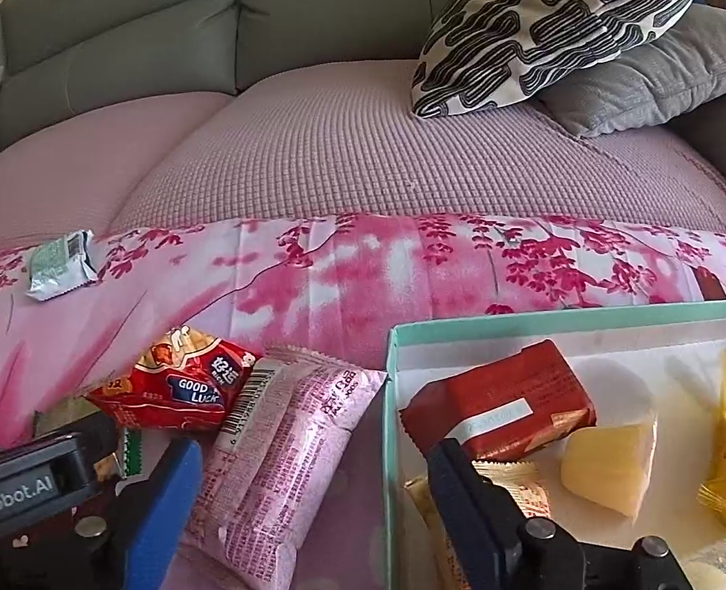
point (366, 190) camera distance (centimeters): 34.6
point (443, 494) depth (centimeters): 9.5
camera distance point (481, 14) minus point (134, 314) (centimeters): 13.0
